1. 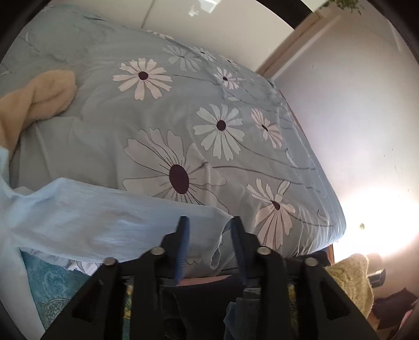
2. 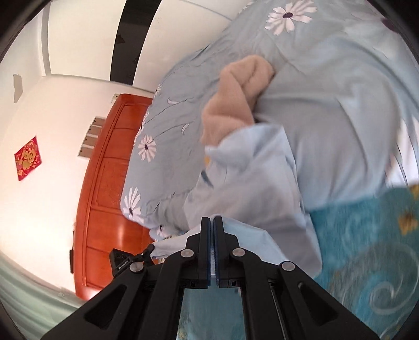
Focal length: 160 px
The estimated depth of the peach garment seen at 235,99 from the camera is 0.279 meters.
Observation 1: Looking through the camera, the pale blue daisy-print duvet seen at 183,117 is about 0.390 meters away.
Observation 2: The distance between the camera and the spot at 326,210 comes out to 0.190 meters.
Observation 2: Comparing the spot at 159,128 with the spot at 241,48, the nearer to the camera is the spot at 241,48.
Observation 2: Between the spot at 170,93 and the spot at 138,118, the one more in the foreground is the spot at 170,93.
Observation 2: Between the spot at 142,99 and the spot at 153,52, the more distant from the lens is the spot at 142,99.
